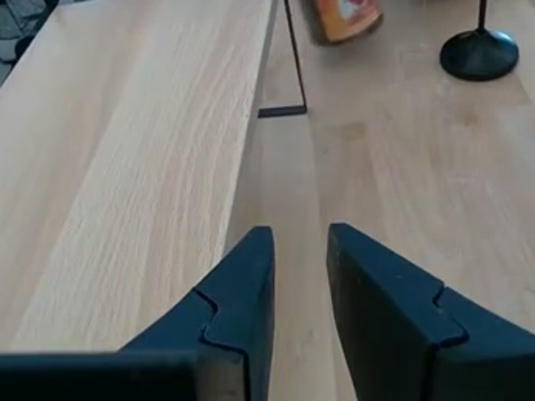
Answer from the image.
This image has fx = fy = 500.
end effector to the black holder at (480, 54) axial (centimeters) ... 36.9
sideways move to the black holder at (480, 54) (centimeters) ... 20.2 right
